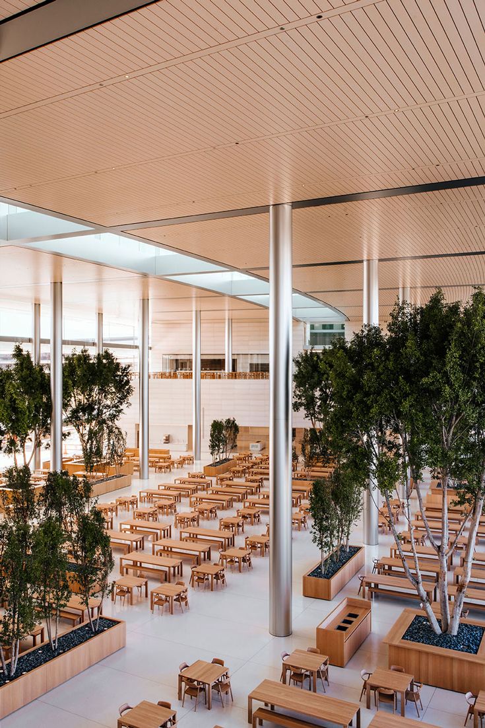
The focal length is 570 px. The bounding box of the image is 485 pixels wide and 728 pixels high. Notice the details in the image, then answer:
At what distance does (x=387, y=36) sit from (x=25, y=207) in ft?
24.4

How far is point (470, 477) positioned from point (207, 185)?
558 cm

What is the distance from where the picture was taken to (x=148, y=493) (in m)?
18.1

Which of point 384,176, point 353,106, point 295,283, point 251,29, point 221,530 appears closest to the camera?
point 251,29

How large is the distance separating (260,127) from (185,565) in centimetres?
926

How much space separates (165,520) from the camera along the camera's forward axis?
16109 millimetres

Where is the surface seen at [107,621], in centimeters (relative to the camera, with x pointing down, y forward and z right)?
(383, 850, -201)

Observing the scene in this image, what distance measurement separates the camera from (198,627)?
361 inches

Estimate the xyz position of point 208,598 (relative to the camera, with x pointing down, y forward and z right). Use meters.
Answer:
(4.30, 10.48, -0.62)

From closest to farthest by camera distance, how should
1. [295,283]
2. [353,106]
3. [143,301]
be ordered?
1. [353,106]
2. [295,283]
3. [143,301]

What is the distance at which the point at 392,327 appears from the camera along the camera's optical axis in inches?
316

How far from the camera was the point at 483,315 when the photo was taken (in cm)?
713

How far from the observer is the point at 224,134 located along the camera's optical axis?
6723mm

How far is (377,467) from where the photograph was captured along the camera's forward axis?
305 inches

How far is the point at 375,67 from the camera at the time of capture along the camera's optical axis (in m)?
5.16

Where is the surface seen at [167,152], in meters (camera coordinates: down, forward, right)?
(-2.70, 7.32, -0.96)

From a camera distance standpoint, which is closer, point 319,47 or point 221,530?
point 319,47

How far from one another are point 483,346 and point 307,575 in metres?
5.87

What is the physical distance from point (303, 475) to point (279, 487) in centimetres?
1273

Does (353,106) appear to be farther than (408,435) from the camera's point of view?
No

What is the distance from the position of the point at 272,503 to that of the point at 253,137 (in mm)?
5191

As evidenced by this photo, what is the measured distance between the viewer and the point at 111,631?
8164mm

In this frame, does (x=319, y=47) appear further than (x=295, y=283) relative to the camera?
No
